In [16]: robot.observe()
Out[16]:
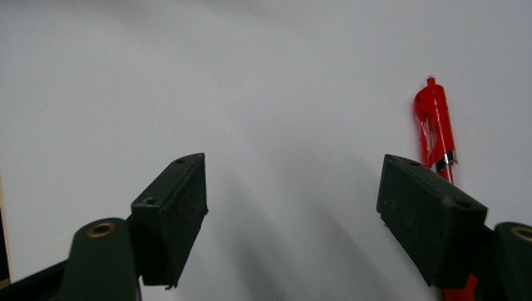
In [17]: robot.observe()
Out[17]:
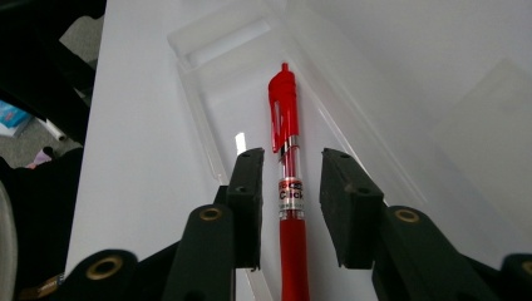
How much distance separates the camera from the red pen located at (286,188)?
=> About 5.0 inches
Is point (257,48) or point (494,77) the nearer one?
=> Point (494,77)
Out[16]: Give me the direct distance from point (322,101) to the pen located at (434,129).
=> About 2.4 inches
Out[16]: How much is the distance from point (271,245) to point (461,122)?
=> About 4.7 inches
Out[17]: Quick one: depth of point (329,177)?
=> About 3.6 inches
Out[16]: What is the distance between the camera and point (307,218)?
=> About 4.9 inches
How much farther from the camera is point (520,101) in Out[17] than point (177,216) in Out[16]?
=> 2.4 inches
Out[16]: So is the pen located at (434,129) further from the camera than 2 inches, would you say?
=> Yes
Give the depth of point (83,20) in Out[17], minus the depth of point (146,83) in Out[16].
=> 59.8 inches
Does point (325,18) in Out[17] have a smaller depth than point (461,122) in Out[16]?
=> No
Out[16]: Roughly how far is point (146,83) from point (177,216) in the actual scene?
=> About 5.7 inches
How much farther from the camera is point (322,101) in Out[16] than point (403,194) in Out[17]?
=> 1.5 inches
